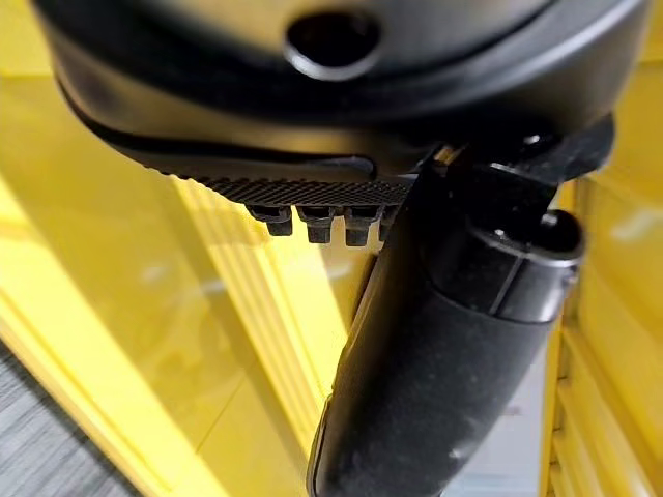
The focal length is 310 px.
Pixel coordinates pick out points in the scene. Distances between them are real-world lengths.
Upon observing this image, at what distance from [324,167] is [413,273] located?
1.21 inches

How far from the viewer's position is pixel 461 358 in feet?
0.211

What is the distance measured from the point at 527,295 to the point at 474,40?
42 mm

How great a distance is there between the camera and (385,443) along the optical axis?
75 mm

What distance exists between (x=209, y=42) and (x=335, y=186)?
3.9 centimetres

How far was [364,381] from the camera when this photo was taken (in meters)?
0.078

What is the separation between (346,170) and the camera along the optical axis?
0.069 m

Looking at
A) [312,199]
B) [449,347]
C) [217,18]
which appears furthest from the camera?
[312,199]

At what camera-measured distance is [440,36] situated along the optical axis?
0.150ft

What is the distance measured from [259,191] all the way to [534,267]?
6.8 centimetres

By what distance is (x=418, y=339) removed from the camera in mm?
66

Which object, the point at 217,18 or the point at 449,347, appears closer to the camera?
the point at 217,18

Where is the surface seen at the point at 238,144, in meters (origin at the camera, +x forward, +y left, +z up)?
(0.061, 0.021, 0.023)

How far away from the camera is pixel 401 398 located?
7.2 cm

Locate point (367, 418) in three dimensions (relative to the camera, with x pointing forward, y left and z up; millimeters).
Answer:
(76, -5, -39)

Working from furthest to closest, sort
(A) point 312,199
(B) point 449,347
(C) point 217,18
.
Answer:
(A) point 312,199 > (B) point 449,347 > (C) point 217,18

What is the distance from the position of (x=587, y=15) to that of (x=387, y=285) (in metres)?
0.053

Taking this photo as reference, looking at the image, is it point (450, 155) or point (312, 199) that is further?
point (312, 199)

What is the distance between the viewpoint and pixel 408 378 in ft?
0.228

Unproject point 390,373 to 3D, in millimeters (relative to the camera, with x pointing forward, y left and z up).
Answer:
(72, -10, -26)

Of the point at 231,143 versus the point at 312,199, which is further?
the point at 312,199

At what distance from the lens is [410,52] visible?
4.7 cm
